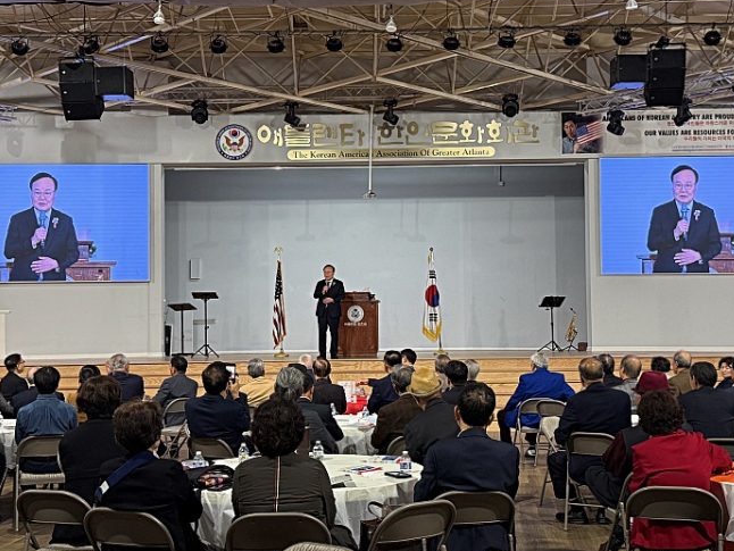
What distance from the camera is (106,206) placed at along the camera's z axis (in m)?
16.9

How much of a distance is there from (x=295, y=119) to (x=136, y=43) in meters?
2.86

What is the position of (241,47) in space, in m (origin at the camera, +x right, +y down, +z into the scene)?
(-2.12, -3.85, 16.75)

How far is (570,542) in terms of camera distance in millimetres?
7403

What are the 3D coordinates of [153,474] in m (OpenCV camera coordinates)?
(-0.98, 0.92, 4.60)

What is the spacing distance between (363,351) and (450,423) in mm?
9703

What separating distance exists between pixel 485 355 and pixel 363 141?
424 centimetres

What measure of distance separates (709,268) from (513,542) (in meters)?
12.7

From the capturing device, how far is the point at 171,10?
1323 cm

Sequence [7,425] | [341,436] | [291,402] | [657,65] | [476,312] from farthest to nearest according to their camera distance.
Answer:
[476,312]
[657,65]
[7,425]
[341,436]
[291,402]

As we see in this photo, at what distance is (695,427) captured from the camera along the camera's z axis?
7527 millimetres

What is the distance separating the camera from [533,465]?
35.9ft

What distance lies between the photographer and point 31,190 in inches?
664

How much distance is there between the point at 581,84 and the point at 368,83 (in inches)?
141

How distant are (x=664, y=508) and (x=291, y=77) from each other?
1339 cm

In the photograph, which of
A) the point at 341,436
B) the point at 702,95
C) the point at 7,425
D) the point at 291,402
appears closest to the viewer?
the point at 291,402

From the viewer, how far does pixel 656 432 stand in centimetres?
539

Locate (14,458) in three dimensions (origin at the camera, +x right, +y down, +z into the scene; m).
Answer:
(-2.97, 1.54, 8.39)

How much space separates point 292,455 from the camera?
474 cm

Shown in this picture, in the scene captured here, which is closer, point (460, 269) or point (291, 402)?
point (291, 402)

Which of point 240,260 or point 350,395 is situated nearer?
point 350,395

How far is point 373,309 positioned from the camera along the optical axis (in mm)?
15972
